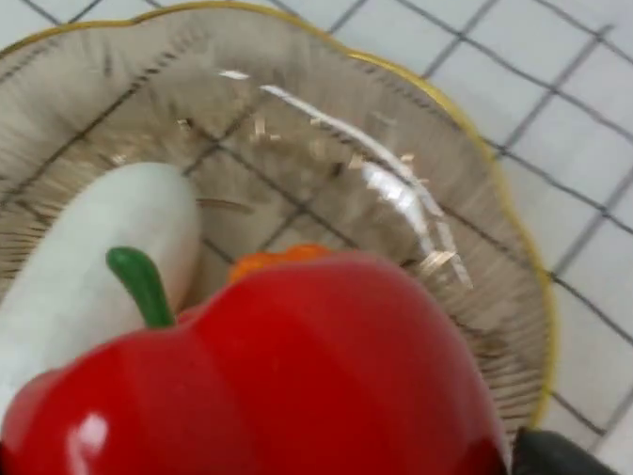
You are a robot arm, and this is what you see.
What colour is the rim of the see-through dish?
The rim of the dish is a golden yellow.
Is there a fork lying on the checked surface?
No, there isn't.
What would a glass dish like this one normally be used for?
It is normally used for holding or serving food.
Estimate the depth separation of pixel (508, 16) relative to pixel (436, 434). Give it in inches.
11.0
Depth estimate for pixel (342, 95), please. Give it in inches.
12.8
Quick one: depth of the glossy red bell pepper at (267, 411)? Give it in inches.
3.8
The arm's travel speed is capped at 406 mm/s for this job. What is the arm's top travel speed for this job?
The arm's travel speed is capped at 406 mm/s.
